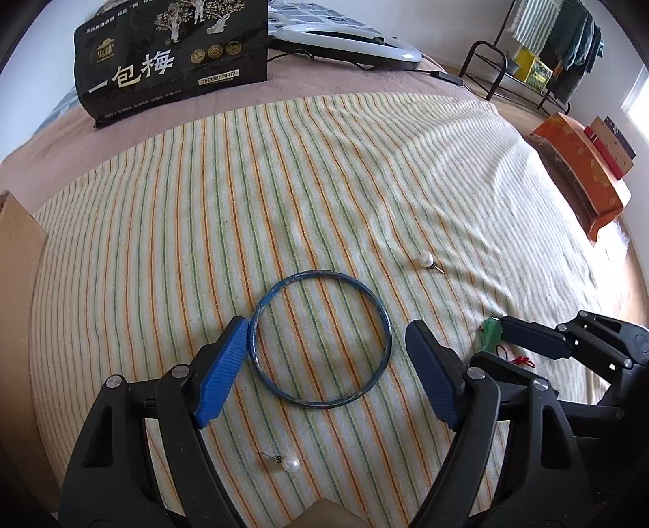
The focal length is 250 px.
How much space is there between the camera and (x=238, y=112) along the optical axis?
187mm

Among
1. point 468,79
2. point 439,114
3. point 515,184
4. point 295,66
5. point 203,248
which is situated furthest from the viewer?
point 468,79

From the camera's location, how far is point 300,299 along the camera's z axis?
125 mm

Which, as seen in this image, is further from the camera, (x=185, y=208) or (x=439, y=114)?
(x=439, y=114)

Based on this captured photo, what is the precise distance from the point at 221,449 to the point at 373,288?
0.384 feet

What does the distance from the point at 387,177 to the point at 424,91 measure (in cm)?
21.8

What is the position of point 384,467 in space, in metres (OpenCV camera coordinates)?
(0.030, 0.107, 0.090)

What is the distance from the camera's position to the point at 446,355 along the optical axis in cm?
8.3

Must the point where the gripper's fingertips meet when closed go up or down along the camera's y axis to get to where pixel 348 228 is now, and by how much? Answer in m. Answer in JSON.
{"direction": "up", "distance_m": 0.051}

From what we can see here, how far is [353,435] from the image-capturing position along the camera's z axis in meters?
0.098

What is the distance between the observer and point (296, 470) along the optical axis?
3.35 inches

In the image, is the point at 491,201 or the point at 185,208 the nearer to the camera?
the point at 185,208

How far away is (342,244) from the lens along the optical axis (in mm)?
141

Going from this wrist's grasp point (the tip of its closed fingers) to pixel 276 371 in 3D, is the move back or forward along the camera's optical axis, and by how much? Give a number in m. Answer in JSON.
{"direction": "back", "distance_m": 0.022}

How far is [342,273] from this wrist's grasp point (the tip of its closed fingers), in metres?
0.028

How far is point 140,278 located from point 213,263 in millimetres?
48

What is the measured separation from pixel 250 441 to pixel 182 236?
4.65 inches

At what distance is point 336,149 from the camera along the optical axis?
177 mm

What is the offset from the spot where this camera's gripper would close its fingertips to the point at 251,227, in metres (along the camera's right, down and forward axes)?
(-0.043, -0.052, 0.010)

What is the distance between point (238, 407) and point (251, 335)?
0.037 metres

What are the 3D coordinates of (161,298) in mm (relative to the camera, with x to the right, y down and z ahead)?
(-90, 23, 114)

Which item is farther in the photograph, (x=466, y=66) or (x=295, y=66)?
(x=466, y=66)

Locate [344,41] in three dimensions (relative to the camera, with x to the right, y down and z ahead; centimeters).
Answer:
(2.6, -28.7, 24.2)

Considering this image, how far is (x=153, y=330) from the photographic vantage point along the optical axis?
10.6 cm

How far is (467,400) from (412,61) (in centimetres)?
41.6

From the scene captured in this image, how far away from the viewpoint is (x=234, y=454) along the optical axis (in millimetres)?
86

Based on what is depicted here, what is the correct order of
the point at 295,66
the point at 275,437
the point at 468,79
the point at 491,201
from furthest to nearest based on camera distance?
the point at 468,79, the point at 295,66, the point at 491,201, the point at 275,437
